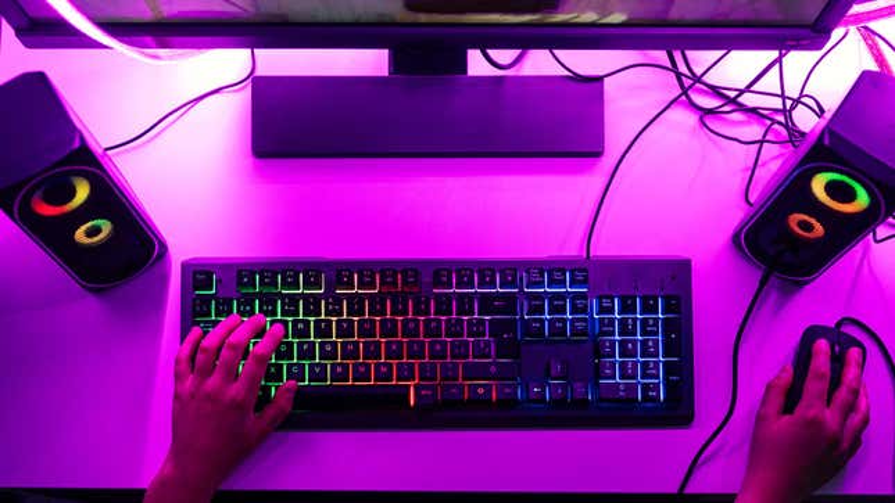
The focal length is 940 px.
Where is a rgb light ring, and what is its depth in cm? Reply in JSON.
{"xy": [834, 204], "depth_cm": 76.1}
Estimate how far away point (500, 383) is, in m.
0.81
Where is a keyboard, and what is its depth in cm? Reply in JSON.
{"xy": [465, 341], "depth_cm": 81.2}
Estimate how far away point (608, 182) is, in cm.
85.7
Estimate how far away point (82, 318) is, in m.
0.84
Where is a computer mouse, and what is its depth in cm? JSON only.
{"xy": [805, 360], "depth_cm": 81.1}
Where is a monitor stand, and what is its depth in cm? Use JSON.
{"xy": [426, 114], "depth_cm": 84.3}
